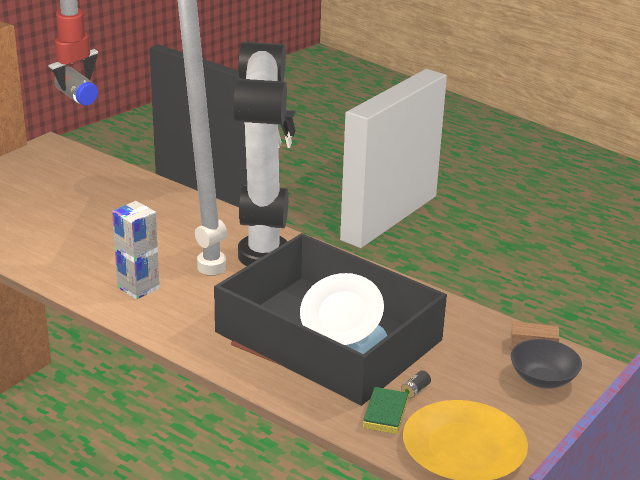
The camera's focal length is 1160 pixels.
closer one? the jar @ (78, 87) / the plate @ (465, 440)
The plate.

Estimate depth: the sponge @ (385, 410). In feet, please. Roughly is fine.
Around 8 ft.

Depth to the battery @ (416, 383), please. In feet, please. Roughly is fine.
Around 8 ft.

